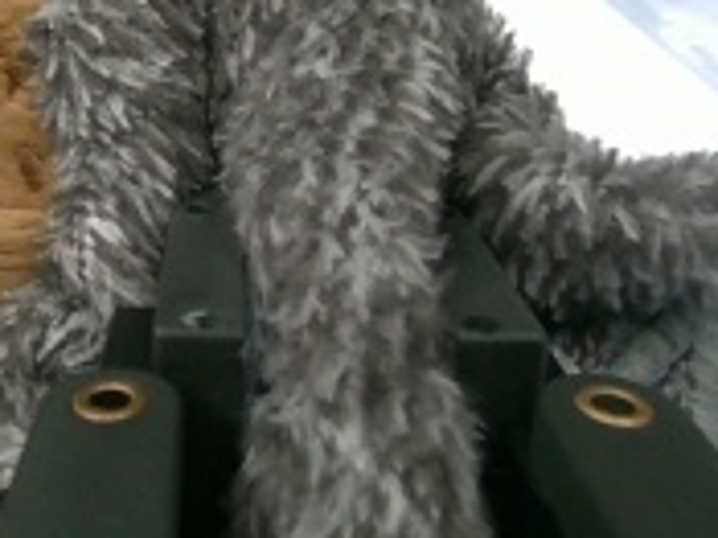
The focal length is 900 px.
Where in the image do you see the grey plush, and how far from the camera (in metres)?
(338,236), 0.082 metres

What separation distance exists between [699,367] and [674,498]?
4.0cm

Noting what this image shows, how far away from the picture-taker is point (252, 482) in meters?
0.072

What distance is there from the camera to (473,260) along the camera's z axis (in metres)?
0.091

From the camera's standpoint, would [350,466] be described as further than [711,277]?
No

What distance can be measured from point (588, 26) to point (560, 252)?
210mm

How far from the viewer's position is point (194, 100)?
4.24 inches

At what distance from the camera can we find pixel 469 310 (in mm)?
82

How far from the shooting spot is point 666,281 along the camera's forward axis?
0.319 ft

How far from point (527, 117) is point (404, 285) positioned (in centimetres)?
3.4

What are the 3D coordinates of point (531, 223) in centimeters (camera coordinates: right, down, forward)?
(1.7, -0.5, 9.7)

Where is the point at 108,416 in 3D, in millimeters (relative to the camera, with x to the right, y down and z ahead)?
(-19, 11, 68)

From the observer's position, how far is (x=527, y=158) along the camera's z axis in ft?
0.320

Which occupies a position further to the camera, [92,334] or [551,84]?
[551,84]

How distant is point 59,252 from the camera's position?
0.097 meters

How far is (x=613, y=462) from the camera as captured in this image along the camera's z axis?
68mm

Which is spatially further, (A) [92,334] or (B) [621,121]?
(B) [621,121]

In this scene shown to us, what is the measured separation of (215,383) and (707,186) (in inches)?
2.15
